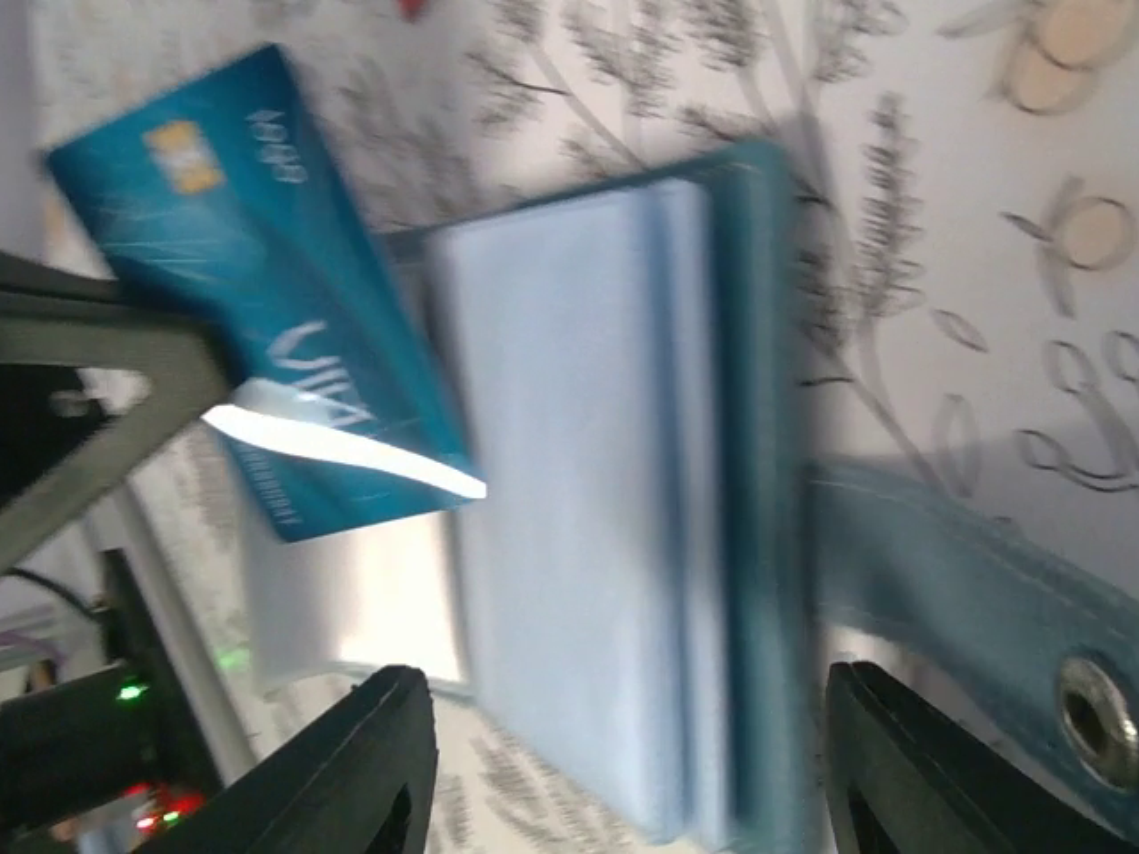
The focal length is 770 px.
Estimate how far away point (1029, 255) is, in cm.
7.9
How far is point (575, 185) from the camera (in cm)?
12.7
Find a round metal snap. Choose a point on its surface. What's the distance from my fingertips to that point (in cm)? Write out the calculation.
Where the fingertips would meet: pixel (638, 705), depth ≈ 9.5 cm
Round metal snap: pixel (1098, 725), depth ≈ 7.9 cm
Forward = object depth - fingertip depth = 7.9 - 9.5 = -1.6 cm
Right of the fingertips ≈ 4.8 cm
Down from the fingertips ≈ -0.4 cm
Total distance = √(forward² + right² + down²) = √((-1.6)² + 4.8² + (-0.4)²) = 5.1 cm
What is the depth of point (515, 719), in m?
0.144
